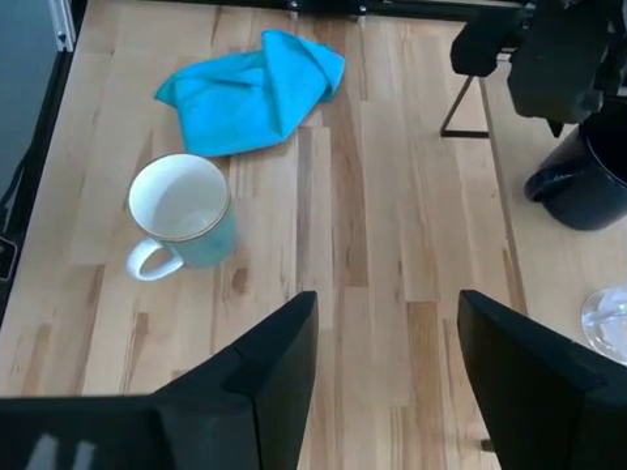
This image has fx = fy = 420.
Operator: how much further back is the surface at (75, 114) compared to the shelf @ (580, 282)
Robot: Around 9.1 inches.
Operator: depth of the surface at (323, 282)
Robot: Around 20.4 inches.
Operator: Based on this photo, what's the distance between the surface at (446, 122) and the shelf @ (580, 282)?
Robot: Around 12.8 inches.
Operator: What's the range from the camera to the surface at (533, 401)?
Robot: Around 2.6 inches.
